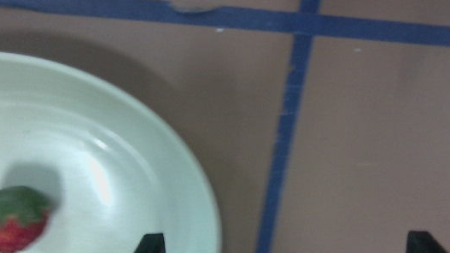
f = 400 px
- How far from the tips of my gripper is the plate seen at (60, 132)? No need to be exact.
- 12 cm
- Tool tip moves 4 cm along its heading. Still short of the strawberry seen at (14, 212) afterwards? True or false?
- False
- Please report the left/right offset of the strawberry seen at (14, 212) from the gripper. No need to be exact.
- 12 cm left
